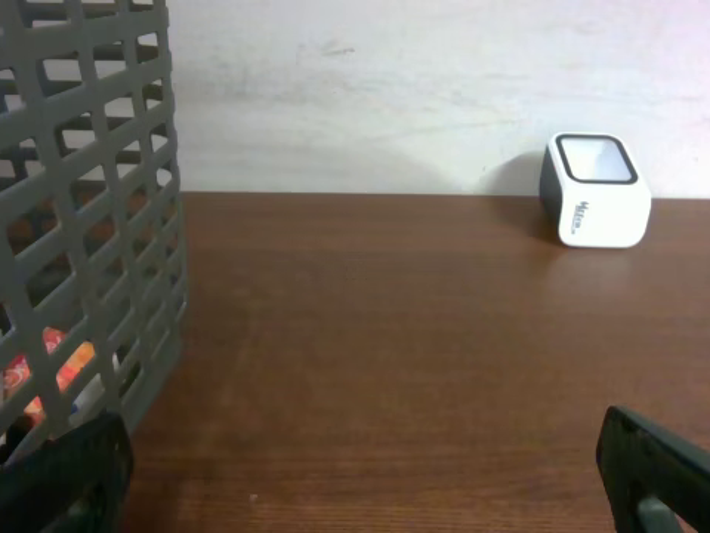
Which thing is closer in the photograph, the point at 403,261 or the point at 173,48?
the point at 403,261

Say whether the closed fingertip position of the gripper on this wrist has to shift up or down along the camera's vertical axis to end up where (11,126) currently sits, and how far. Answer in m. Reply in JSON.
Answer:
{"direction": "up", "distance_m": 0.079}

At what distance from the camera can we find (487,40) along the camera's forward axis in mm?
529

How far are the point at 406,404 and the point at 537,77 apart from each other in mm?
423

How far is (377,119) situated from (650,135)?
0.333 m

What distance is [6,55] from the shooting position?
0.501 feet

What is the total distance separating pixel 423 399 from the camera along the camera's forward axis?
0.324 m

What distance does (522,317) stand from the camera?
399mm

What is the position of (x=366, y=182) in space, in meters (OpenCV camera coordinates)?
(0.015, -0.108, 0.622)

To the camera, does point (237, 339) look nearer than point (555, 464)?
No

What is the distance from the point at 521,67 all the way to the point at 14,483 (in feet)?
1.931

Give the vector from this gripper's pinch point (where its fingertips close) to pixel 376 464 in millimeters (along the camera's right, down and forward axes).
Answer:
(11, 82, 185)

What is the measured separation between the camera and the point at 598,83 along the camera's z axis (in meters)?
0.545

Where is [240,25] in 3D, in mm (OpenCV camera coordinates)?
(-127, -267, 535)

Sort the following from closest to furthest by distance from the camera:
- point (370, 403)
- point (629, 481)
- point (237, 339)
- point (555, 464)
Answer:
point (629, 481) → point (555, 464) → point (370, 403) → point (237, 339)

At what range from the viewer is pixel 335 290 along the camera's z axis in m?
0.435

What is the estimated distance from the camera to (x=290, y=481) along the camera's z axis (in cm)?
27.1

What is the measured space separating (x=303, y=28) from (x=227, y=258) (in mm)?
270

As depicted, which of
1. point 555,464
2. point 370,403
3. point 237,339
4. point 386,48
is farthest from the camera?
point 386,48

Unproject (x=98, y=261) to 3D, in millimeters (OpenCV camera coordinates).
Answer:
(-115, -2, 217)

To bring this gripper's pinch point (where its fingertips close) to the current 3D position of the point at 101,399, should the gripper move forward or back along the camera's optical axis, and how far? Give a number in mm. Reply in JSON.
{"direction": "forward", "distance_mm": 140}

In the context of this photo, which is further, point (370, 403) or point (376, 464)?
point (370, 403)

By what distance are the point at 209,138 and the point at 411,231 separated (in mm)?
281

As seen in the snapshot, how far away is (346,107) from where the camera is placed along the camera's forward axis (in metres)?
0.574

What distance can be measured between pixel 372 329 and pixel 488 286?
12.5cm

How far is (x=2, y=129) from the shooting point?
0.154m

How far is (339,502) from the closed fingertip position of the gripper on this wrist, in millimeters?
190
